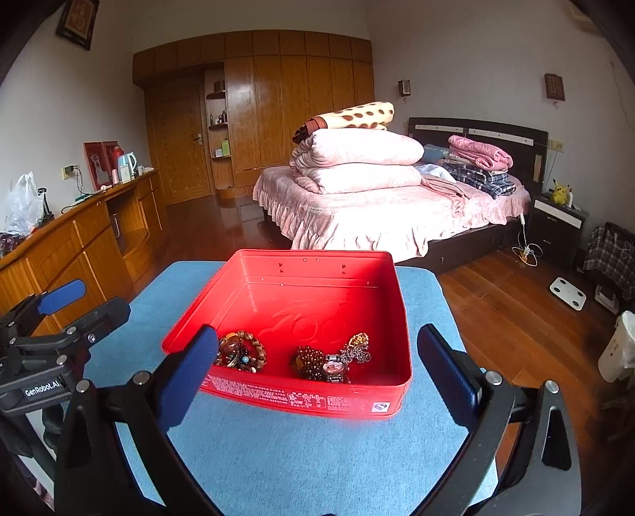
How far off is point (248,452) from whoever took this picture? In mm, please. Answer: Roughly 171 mm from the viewpoint.
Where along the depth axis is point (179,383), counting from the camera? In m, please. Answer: Its depth is about 0.066 m.
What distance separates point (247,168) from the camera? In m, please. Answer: 3.154 m, roughly.
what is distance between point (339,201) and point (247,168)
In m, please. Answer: About 2.601 m apart.
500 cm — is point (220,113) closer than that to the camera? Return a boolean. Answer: true
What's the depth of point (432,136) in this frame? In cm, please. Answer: I'd estimate 247.3 cm.
